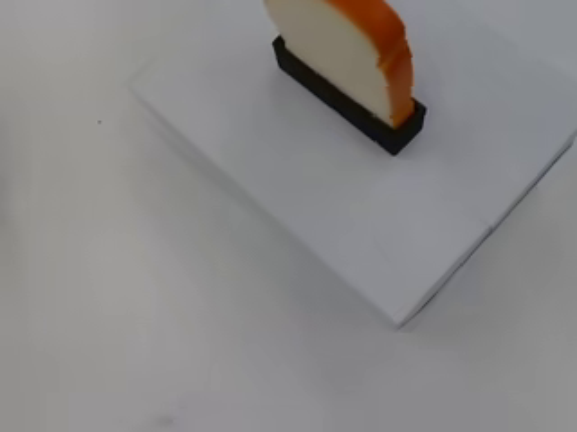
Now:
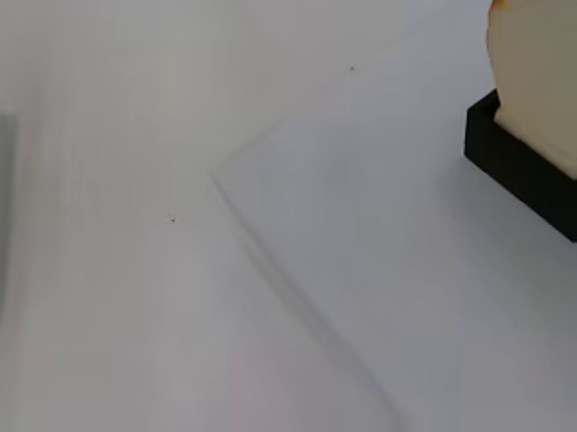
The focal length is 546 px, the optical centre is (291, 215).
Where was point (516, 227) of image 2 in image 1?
[306, 106]
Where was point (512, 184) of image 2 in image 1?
[303, 83]
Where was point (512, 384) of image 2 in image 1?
[303, 183]
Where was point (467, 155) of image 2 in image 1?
[281, 67]
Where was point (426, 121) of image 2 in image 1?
[259, 47]
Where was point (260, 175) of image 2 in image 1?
[163, 86]
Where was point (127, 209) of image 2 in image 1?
[63, 117]
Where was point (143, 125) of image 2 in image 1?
[62, 51]
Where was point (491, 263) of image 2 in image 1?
[294, 127]
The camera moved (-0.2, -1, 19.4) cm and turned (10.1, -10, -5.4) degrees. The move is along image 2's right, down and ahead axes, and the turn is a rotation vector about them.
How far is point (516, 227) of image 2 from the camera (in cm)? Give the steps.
Same point in image 1: (306, 106)
Lens distortion: small
With the camera's turn undone = (306, 106) rotated by (-10.1, 10, 5.4) degrees = (407, 209)
Parallax in x = 407 - 516 = -109 px
Pixels from centre = 407 - 291 = 116 px
Depth = (focal length × move right - pixels from centre × move ahead) / parallax = (546 × (-0.2) - 116 × 19.4) / (-109) = (-109.2 - 2250.4) / (-109) = -2359.6 / (-109) = 21.6 cm
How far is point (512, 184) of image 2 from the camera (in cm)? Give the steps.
Same point in image 1: (303, 83)
Lens distortion: small
With the camera's turn undone = (303, 83) rotated by (-10.1, 10, 5.4) degrees = (406, 186)
Parallax in x = 406 - 512 = -106 px
Pixels from centre = 406 - 291 = 115 px
Depth = (focal length × move right - pixels from centre × move ahead) / parallax = (546 × (-0.2) - 115 × 19.4) / (-106) = (-109.2 - 2231) / (-106) = -2340.2 / (-106) = 22.1 cm
